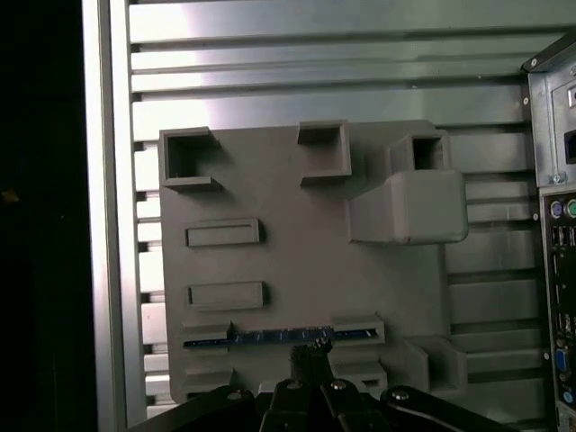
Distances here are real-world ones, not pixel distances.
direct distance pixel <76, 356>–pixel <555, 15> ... 1244 millimetres.
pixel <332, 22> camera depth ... 285 millimetres.
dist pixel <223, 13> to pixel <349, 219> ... 193 millimetres.
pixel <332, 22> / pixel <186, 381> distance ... 297 millimetres.
